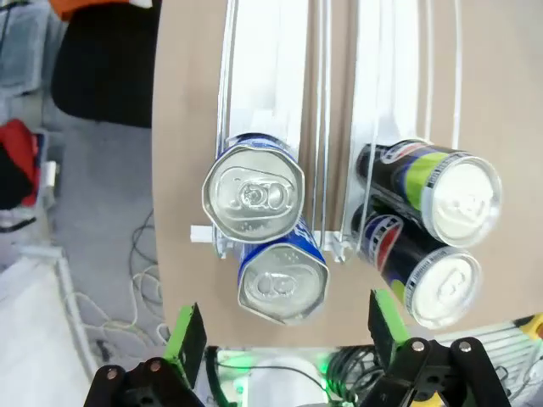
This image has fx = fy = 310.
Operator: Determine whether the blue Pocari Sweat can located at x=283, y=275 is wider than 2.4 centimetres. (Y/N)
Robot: Y
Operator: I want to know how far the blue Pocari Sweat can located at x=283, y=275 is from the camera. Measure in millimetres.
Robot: about 163 millimetres
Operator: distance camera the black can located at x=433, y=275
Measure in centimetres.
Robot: about 17 centimetres
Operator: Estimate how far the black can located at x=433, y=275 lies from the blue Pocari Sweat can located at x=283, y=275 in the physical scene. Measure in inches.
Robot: about 4 inches
